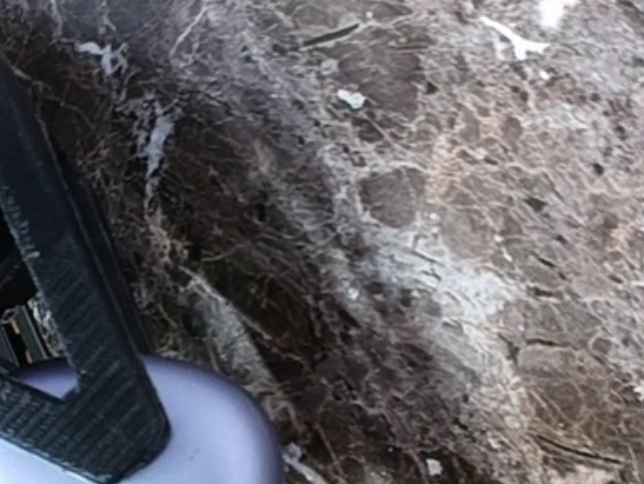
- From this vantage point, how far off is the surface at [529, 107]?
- about 13.1 cm
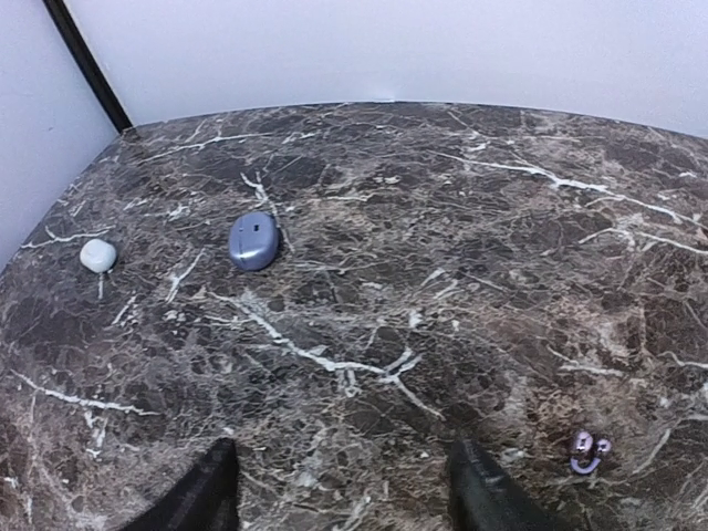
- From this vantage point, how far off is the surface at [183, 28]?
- about 51.4 cm
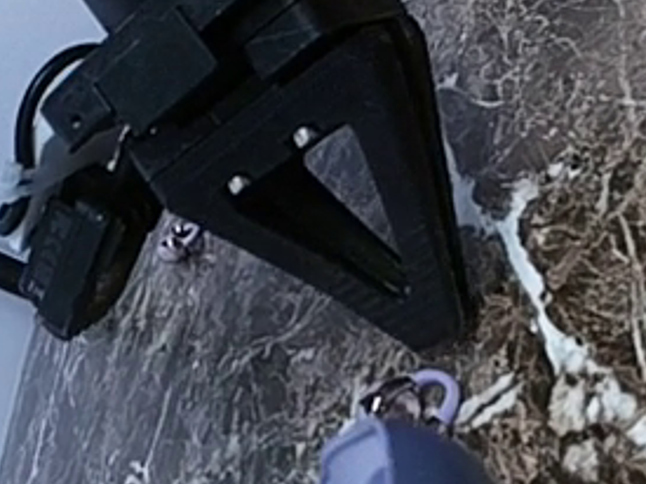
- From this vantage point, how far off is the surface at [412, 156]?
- about 18.7 cm
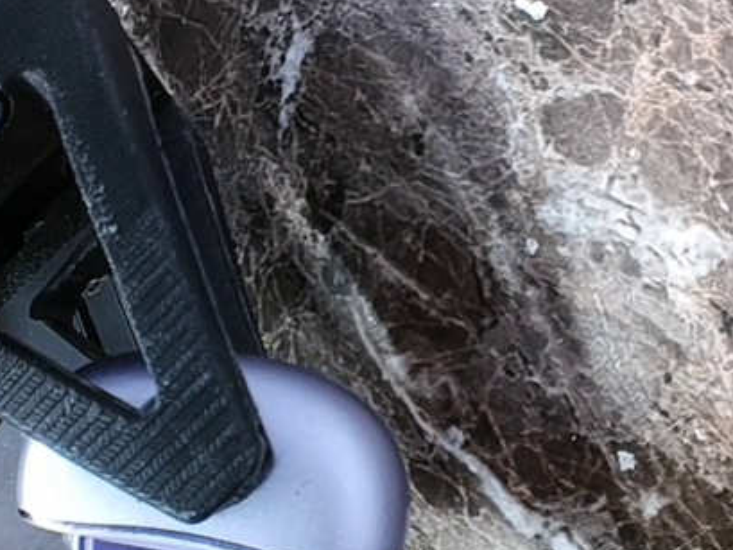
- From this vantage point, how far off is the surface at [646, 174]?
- about 10.9 cm
